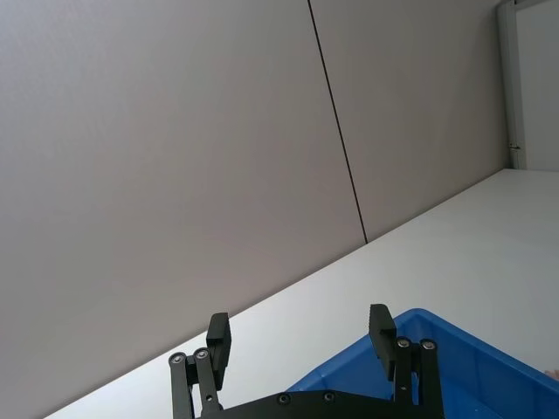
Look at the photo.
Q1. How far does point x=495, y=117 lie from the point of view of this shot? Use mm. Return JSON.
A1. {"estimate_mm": 757}

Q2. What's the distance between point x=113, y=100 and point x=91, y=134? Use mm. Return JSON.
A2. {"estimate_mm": 52}

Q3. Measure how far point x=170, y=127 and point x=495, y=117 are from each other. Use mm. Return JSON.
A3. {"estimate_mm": 694}

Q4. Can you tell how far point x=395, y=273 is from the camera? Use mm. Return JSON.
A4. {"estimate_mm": 536}

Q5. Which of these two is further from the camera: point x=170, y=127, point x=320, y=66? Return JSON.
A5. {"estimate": "point x=320, y=66"}

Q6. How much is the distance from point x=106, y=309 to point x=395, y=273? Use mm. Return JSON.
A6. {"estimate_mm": 424}

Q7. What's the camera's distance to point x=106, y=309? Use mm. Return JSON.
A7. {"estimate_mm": 470}

